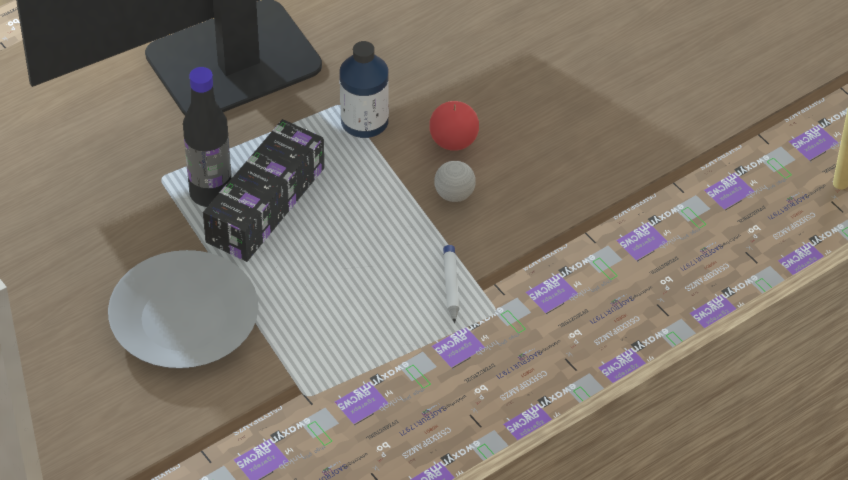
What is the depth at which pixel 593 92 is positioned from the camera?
3.635 m

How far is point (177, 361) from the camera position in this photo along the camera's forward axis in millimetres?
3298

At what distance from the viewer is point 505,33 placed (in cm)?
370.9

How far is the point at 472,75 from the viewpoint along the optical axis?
11.989 ft

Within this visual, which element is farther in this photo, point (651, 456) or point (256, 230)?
point (256, 230)

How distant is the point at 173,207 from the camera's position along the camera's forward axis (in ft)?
11.449

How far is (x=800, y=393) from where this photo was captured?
3.342 m

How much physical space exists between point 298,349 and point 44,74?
53.6 cm

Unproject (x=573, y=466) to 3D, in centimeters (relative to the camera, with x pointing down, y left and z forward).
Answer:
(27.4, -18.1, 307.0)

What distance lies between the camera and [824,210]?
4.512 metres

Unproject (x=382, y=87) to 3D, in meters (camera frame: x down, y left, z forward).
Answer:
(-0.211, 0.057, 3.512)

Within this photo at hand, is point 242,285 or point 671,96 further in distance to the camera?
point 671,96

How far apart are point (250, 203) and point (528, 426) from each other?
3.156 feet

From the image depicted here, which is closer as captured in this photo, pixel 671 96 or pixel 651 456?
pixel 651 456

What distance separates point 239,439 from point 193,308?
84.6 cm

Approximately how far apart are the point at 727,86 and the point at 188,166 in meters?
0.789

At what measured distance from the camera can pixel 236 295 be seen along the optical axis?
3.376 metres
